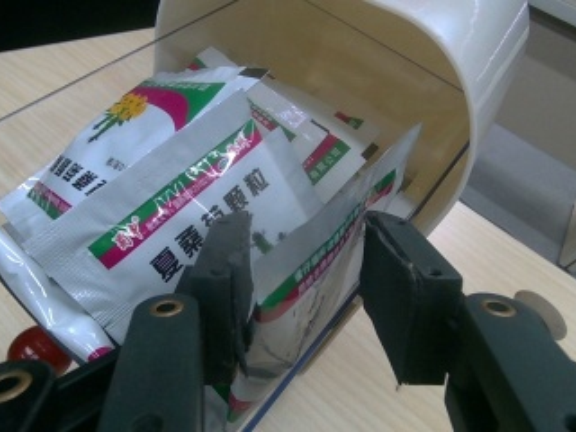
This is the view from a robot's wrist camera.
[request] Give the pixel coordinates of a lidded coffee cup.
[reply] I can't tell, because I don't see any lidded coffee cup.
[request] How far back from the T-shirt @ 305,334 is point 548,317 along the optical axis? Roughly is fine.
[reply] I don't see the T-shirt anywhere in the frame.
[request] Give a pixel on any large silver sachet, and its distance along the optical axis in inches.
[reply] 188,207, 4 inches
